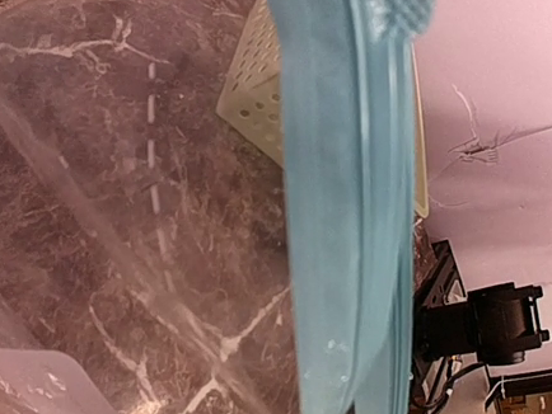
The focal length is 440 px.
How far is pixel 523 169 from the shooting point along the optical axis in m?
0.579

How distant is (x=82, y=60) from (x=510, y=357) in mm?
465

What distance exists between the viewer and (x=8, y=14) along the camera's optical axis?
213 mm

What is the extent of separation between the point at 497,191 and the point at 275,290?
454 millimetres

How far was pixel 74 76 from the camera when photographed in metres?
0.242

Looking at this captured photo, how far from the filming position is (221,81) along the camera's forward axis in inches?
13.68

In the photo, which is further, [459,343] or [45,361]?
[459,343]

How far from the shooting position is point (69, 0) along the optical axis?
25.0cm

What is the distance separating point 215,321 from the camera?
0.899ft

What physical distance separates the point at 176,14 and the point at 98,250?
20.9 cm

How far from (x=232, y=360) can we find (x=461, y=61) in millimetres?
527

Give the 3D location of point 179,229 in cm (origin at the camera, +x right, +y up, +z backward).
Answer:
(-6.1, -1.4, -27.4)

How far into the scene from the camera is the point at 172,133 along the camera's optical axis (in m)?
0.291

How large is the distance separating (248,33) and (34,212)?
253mm

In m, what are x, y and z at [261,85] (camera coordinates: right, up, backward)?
(-0.010, 0.084, -0.295)

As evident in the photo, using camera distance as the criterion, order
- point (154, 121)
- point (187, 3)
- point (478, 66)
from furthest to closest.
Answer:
point (478, 66) → point (187, 3) → point (154, 121)

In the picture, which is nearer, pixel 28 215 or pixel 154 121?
pixel 28 215

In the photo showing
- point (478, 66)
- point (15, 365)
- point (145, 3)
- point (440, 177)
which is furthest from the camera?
point (440, 177)

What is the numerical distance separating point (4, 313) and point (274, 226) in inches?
8.51

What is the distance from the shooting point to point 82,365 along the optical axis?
0.198 m

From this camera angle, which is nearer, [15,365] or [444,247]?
[15,365]

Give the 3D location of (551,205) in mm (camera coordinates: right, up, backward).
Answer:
(418, 9, -574)

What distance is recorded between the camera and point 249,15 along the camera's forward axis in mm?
405
